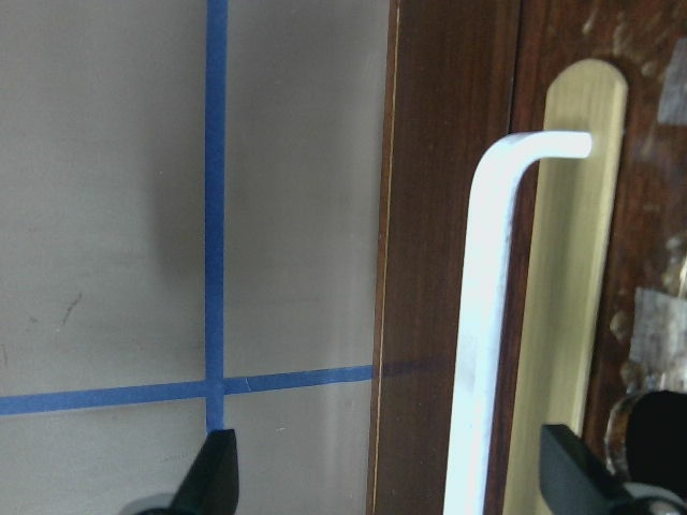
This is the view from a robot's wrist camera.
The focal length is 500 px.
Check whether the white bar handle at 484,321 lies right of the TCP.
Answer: Yes.
